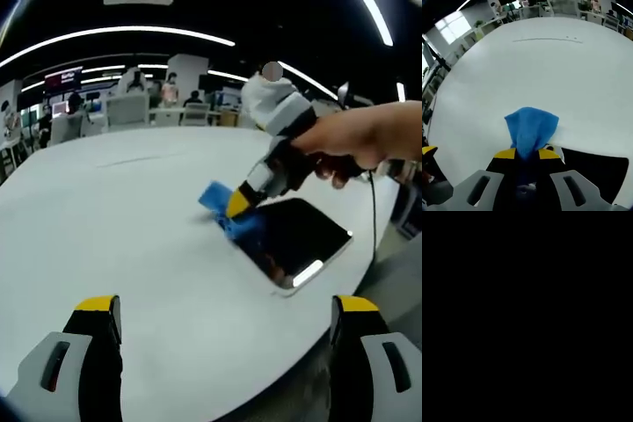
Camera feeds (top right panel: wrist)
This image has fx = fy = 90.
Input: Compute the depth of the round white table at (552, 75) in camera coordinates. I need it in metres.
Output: 0.198
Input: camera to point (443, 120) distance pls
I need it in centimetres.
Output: 22.6
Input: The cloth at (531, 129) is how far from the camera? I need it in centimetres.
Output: 10.5
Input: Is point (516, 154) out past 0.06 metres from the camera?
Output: Yes.
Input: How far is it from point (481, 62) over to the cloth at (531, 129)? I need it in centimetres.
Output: 36.0
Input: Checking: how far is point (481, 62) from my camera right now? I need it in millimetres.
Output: 323
